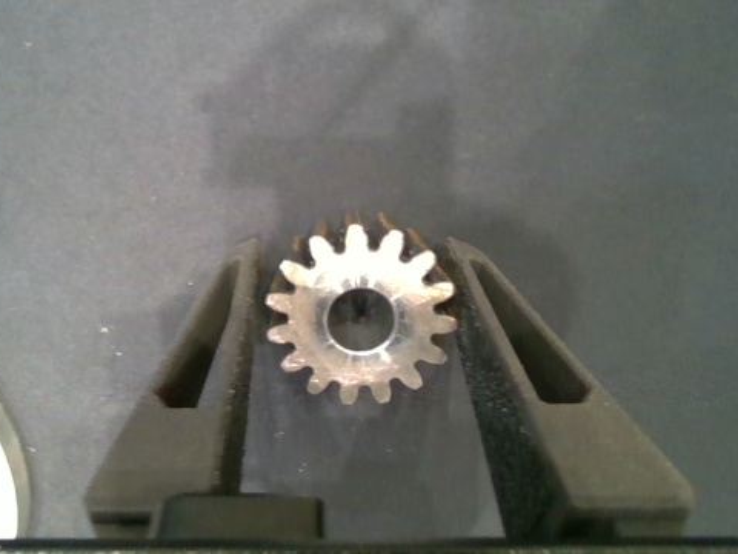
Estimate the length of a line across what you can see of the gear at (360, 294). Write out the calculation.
Actual size: about 3.8 cm
Edges: (357, 223), (364, 385)
Size in pixels = sqrt((364 - 357)^2 + (385 - 223)^2) = 162 px
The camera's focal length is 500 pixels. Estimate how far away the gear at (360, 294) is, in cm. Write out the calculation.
Depth = focal length * actual size / size in pixels = 500 * 3.8 / 162 = 11.7 cm
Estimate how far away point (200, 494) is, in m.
0.06
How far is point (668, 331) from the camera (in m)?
0.13
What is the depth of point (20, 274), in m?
0.14
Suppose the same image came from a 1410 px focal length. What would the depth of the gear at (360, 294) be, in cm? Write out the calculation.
Depth = focal length * actual size / size in pixels = 1410 * 3.8 / 162 = 33.1 cm
